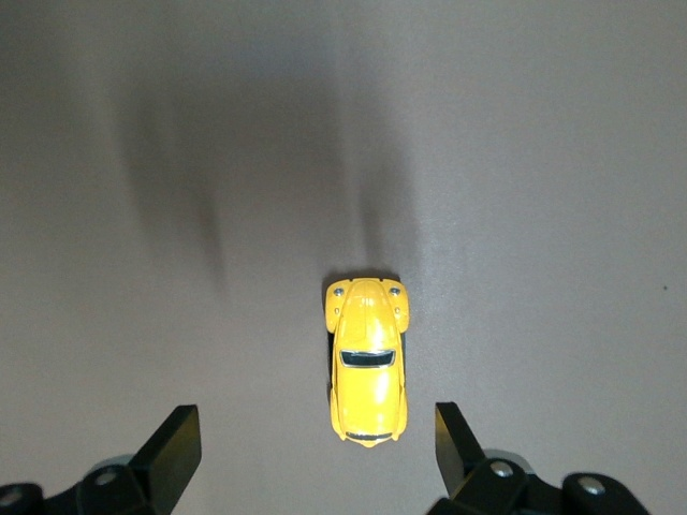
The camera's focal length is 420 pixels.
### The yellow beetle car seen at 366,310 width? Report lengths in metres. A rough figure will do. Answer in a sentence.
The true width of the yellow beetle car seen at 366,310 is 0.04 m.

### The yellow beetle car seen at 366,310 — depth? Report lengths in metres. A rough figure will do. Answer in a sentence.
Seen from the camera, the yellow beetle car seen at 366,310 lies at a depth of 0.21 m.

